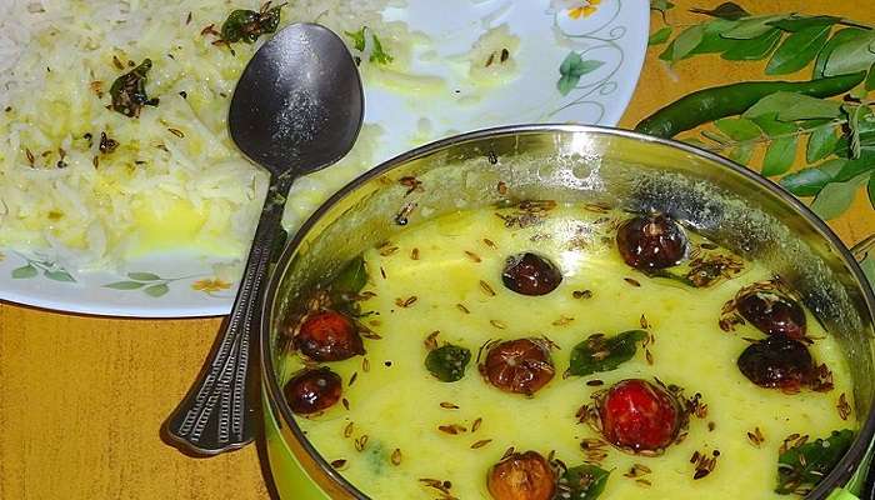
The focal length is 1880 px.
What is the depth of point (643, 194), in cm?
57.7
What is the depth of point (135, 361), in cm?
65.7
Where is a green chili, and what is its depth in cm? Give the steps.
Position in the image: (735, 101)
Edge pixels: (635, 126), (865, 74)
Span in pixels = √((865 - 635)² + (126 - 74)²) = 236 px
Physical span ≈ 9.1 cm
Depth = focal length × physical span / span in pixels = 1880 × 9.1 / 236 = 72.5 cm
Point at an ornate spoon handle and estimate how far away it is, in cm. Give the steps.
Position in the image: (229, 356)
Edge pixels: (204, 454), (284, 179)
Span in pixels = √((284 - 204)² + (454 - 179)²) = 286 px
Physical span ≈ 9.5 cm
Depth = focal length × physical span / span in pixels = 1880 × 9.5 / 286 = 62.4 cm
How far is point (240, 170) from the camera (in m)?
0.708
